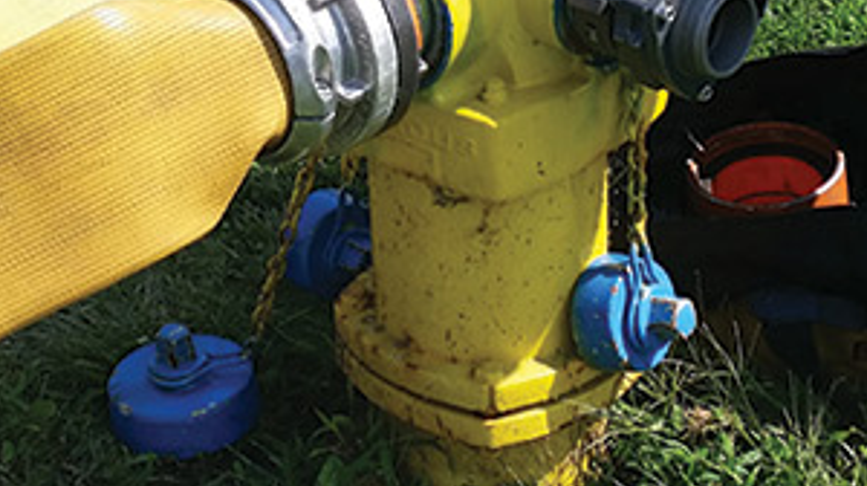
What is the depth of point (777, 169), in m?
3.445
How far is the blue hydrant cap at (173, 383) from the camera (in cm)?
290.2
